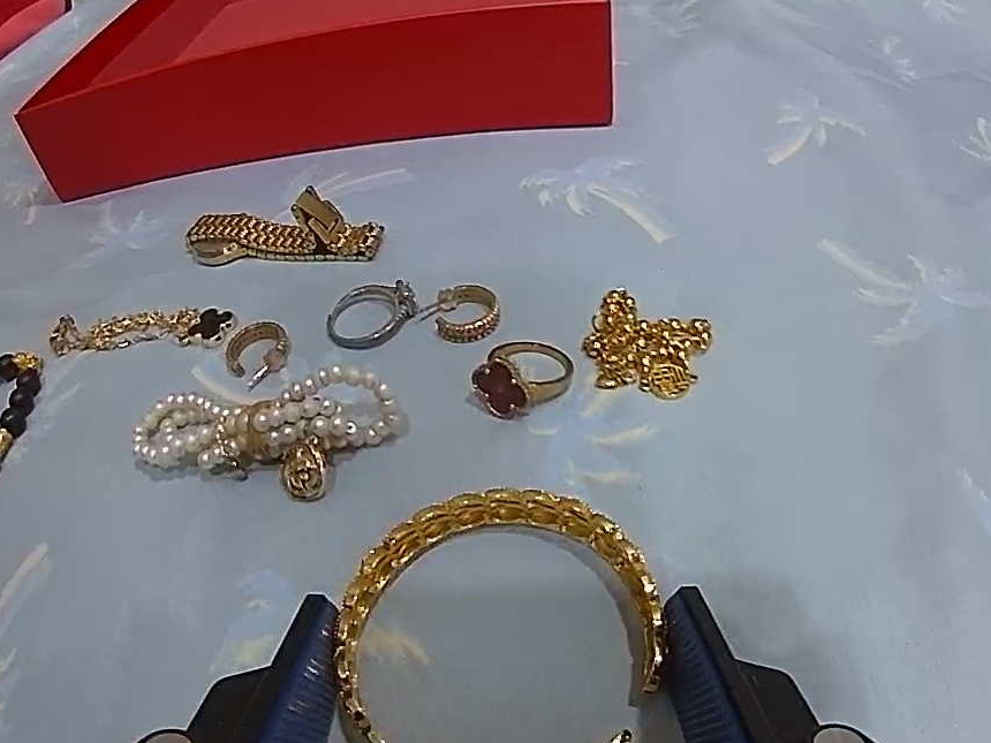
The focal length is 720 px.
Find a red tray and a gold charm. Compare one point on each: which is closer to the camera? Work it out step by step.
Red tray: at (426, 16), depth ~ 20.5 cm
Gold charm: at (630, 349), depth ~ 16.8 cm
Depths: 16.8 < 20.5
Answer: gold charm
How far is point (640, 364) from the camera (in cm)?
16.5
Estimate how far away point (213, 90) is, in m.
0.223
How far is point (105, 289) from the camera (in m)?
0.212
